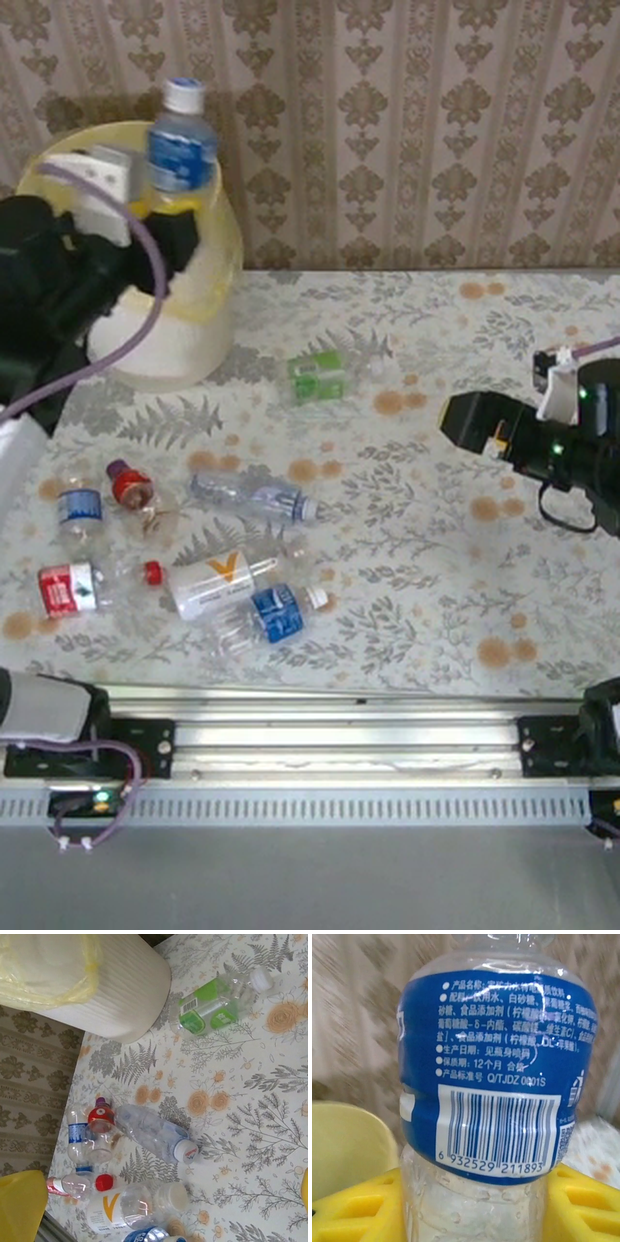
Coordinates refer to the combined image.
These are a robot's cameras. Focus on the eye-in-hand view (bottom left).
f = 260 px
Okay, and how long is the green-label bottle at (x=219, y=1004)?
around 15.8 cm
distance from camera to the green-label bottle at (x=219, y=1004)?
I'd estimate 35.6 cm.
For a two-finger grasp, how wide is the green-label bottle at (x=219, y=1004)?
I'd put it at 6.9 cm.
